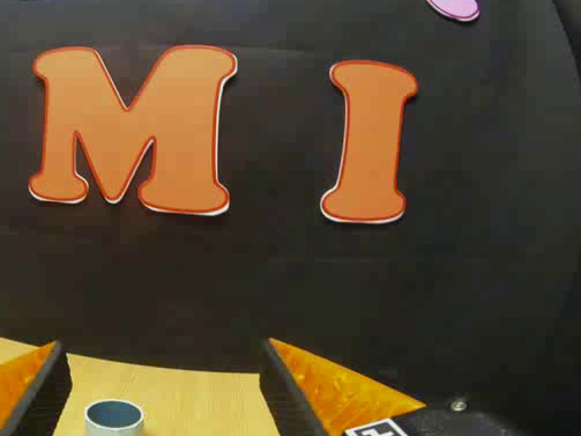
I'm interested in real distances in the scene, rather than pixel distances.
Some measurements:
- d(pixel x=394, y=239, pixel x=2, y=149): 80.7 centimeters
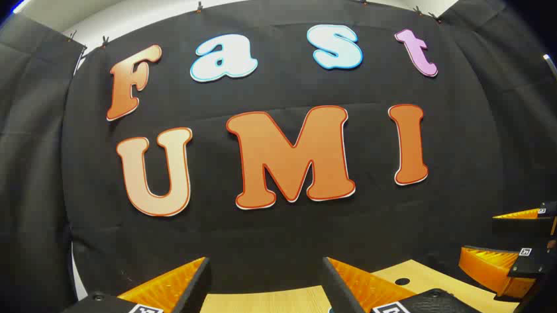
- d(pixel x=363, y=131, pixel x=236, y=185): 48.7 centimeters
